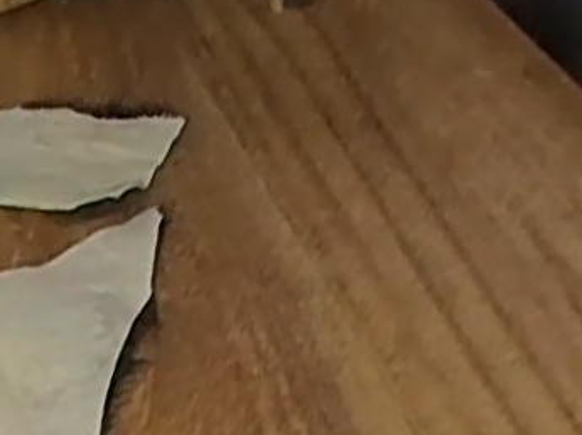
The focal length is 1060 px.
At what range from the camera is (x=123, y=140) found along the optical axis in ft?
1.892

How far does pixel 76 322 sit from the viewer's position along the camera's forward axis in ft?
1.580

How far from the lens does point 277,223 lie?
548mm

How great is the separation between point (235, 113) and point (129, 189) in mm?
95

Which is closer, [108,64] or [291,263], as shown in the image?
[291,263]

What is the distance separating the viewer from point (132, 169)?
1.849 ft

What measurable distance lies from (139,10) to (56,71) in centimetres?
7.6

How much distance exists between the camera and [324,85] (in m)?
0.630

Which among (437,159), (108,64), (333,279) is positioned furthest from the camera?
(108,64)

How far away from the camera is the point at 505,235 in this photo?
0.541 m

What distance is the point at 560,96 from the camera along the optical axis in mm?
619

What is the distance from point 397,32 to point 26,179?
248 millimetres

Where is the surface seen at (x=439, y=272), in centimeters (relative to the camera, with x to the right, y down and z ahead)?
(7.2, 2.7, 51.9)

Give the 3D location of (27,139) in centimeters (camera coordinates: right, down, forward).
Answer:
(-14.3, -4.3, 57.6)

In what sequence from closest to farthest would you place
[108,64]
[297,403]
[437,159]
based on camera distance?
[297,403] < [437,159] < [108,64]

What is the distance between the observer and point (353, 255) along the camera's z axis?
1.748 ft

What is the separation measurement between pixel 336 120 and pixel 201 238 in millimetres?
119

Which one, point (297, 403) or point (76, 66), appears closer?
point (297, 403)

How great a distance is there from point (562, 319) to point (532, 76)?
19.6cm

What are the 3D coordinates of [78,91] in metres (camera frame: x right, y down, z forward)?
(-0.127, -0.075, 0.633)

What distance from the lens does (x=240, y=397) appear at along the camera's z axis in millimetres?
465

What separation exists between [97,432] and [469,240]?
0.693ft

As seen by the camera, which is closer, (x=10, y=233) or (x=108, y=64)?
(x=10, y=233)
